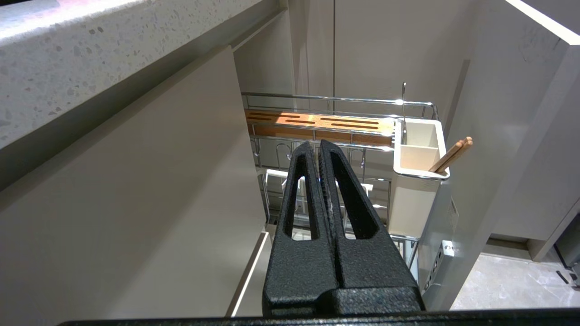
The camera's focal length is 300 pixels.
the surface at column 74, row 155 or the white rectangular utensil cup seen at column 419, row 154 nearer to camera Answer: The surface at column 74, row 155 is nearer.
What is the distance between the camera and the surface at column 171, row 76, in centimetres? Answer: The surface at column 171, row 76 sits about 28.1 centimetres away.
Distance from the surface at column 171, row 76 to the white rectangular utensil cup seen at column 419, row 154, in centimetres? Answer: About 40.8 centimetres apart.
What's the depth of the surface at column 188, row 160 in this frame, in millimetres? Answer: Its depth is about 303 millimetres.
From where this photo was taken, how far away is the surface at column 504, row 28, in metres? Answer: Maybe 0.431 metres.
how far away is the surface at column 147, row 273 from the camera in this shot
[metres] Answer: It's roughly 0.260 metres from the lens.
